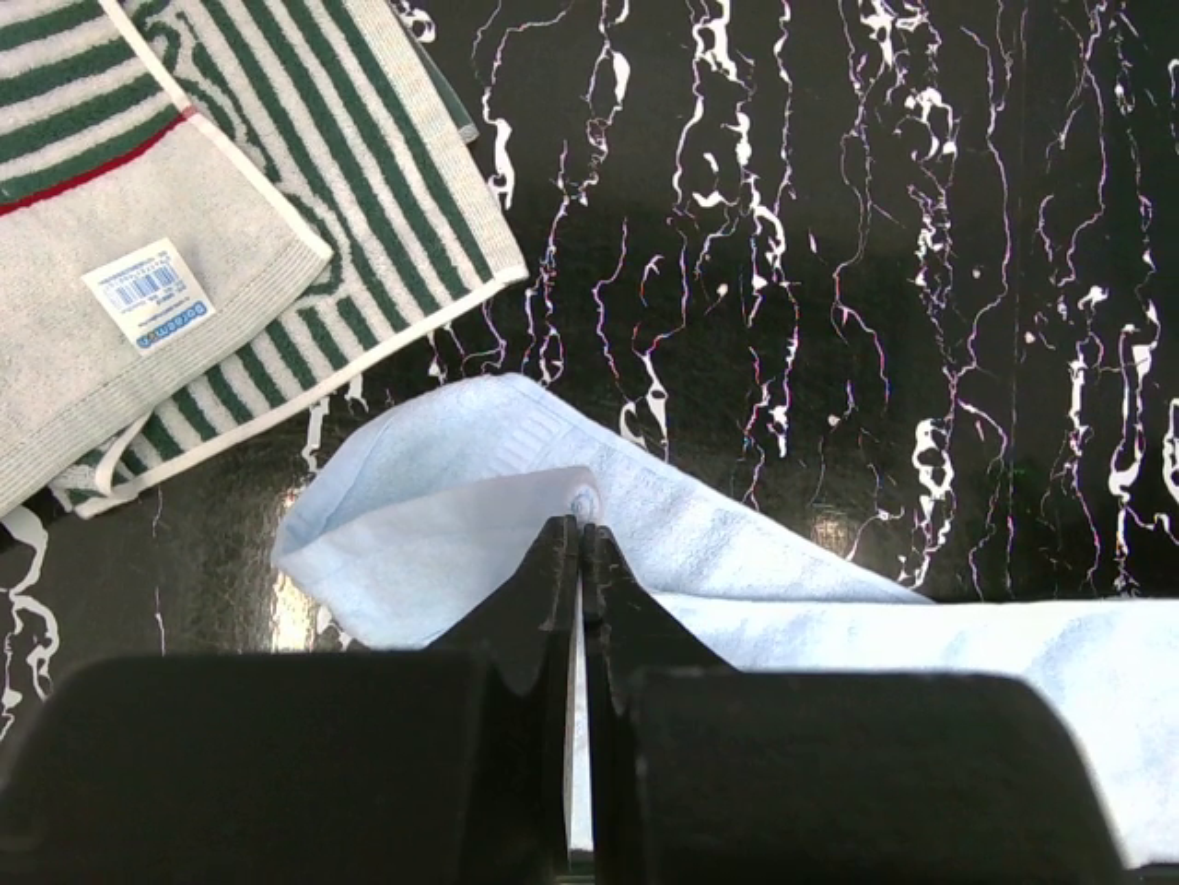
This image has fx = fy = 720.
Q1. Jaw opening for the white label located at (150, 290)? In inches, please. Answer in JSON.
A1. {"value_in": 1.4}

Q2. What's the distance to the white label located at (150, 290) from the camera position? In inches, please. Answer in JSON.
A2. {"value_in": 11.2}

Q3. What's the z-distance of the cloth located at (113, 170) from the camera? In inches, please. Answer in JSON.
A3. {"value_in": 11.6}

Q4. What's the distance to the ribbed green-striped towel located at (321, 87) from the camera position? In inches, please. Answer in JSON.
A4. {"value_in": 12.7}

